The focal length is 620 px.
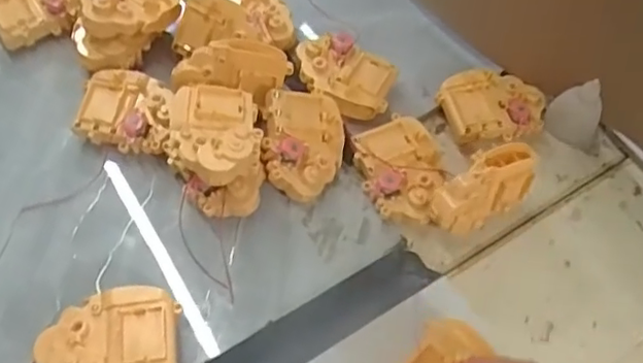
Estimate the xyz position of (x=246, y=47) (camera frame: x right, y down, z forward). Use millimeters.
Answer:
(-66, -118, 551)

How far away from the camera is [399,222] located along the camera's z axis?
0.545 metres

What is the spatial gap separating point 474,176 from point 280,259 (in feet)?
0.578

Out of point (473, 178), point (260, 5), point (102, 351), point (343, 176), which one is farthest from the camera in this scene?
point (260, 5)

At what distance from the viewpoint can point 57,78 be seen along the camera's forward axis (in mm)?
614

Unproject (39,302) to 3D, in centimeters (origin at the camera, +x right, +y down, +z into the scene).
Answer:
(-22.7, 9.7, 50.0)

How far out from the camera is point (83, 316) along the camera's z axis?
465 millimetres

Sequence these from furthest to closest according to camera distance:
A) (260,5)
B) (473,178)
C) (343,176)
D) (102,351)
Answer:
(260,5)
(343,176)
(473,178)
(102,351)

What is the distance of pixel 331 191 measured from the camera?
1.845 feet

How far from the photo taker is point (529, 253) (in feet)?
1.788

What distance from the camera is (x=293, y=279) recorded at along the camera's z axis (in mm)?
524

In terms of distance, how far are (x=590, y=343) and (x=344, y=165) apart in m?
0.258

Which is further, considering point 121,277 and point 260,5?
point 260,5

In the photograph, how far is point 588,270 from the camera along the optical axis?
54.6 cm

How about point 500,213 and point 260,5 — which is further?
point 260,5

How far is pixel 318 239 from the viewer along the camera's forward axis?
0.540 meters

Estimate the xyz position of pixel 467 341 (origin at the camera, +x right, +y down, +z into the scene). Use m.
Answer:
(0.102, 0.113, 0.437)

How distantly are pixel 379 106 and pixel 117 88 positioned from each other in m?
0.241

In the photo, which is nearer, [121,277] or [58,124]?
[121,277]

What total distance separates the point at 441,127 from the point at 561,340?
0.224 m

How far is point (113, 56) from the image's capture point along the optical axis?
58.6cm

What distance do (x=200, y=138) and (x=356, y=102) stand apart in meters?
0.154

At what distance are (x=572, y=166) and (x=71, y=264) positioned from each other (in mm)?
462
